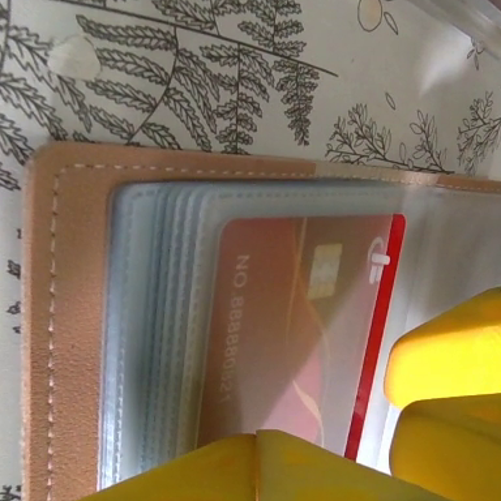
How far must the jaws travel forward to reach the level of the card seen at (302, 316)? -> 1.5cm.
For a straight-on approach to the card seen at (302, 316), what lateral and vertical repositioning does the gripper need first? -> 0.9cm right, then 2.1cm up.
